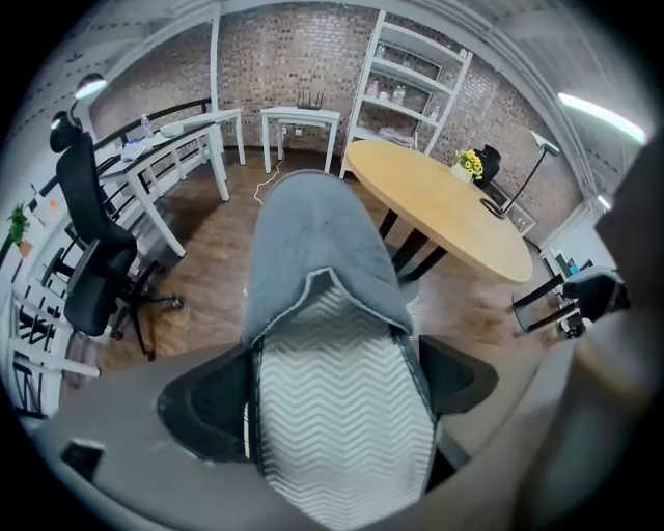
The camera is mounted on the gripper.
The distance between the camera and the round table at 436,207 comes out to 47 centimetres.
The distance between the camera and the spot at 267,143 comes out to 163 centimetres.
The distance between the camera and the spot at 444,207 comes out to 49 centimetres.
The distance between the camera and the spot at 435,182 comes out to 64 centimetres.
The distance between the camera and the spot at 438,268 comes out to 156 centimetres.
The distance between the camera and the spot at 419,132 comes out to 189 centimetres.
The spot at 222,183 lies at roughly 135 centimetres from the camera.
